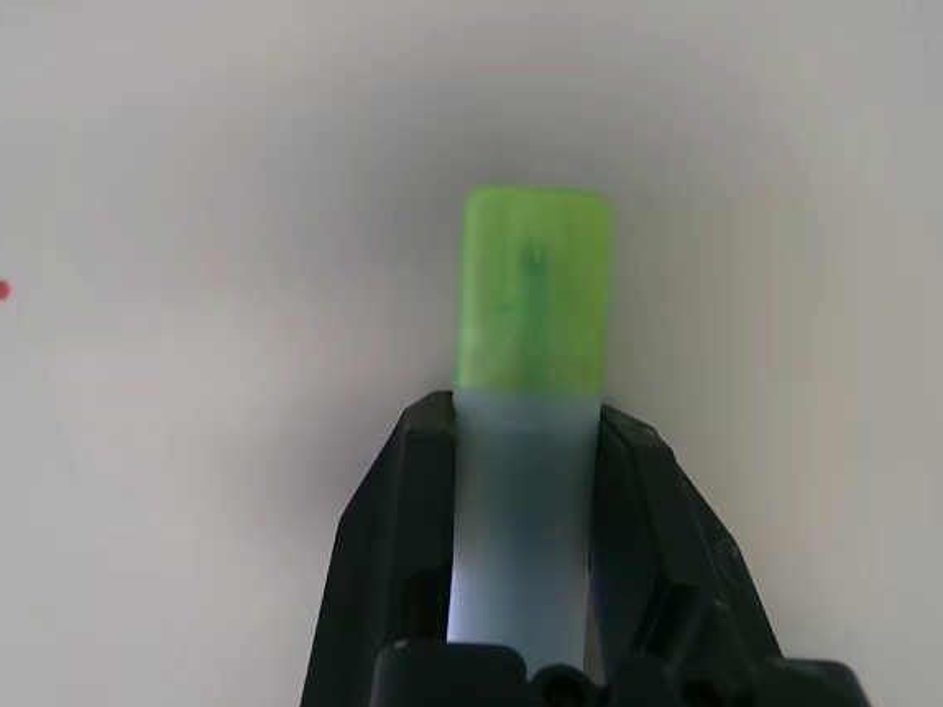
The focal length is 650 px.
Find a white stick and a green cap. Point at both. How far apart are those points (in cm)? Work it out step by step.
White stick: pixel (519, 510), depth ≈ 10.9 cm
Green cap: pixel (536, 291), depth ≈ 10.7 cm
Offset in the image plane ≈ 3.7 cm
Depth offset = 10.9 - 10.7 = 0.2 cm
Total distance = sqrt(offset in the image plane^2 + depth offset^2) = sqrt(3.7^2 + 0.2^2) = 3.7 cm
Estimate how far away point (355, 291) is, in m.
0.12
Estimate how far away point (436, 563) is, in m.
0.08
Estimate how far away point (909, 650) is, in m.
0.11
